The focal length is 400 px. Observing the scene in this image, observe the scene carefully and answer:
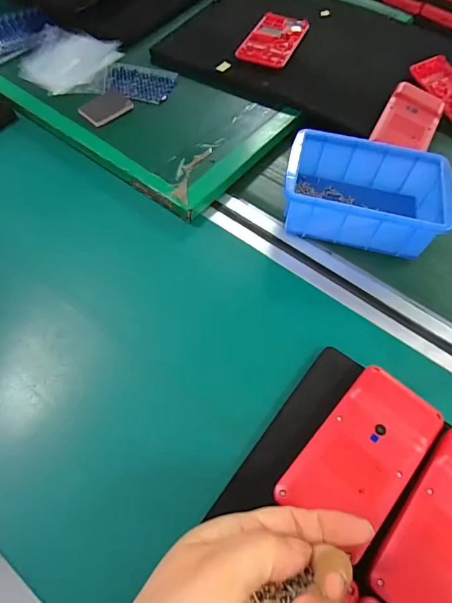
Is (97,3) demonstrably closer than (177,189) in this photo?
No

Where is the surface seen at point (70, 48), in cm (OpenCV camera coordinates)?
(-19.5, -31.7, 50.0)

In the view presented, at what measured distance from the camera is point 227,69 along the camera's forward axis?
0.48 meters

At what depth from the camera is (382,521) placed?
24.4 centimetres

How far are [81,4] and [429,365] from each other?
1.992ft

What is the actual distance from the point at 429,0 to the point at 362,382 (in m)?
0.63

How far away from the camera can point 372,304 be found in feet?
1.18

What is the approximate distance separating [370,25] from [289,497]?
0.60m

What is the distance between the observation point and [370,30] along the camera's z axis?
1.766 feet

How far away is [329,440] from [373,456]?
3.0 centimetres

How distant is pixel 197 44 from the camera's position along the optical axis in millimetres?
497

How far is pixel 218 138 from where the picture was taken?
428mm

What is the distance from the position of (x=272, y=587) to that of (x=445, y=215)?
1.020ft

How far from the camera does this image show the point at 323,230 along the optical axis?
37.4 centimetres

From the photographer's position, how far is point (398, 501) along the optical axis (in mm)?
252

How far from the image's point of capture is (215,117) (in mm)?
452

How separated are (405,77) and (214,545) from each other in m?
0.54

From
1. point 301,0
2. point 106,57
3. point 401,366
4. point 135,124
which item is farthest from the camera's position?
point 301,0

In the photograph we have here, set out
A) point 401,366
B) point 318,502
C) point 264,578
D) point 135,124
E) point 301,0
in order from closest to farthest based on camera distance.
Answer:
point 264,578 < point 318,502 < point 401,366 < point 135,124 < point 301,0

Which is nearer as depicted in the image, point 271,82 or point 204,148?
point 204,148

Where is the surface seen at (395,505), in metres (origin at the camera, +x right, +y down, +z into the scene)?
(0.107, 0.128, 0.251)

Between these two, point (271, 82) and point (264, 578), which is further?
point (271, 82)

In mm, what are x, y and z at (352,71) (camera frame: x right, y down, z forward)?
(154, -279, 485)
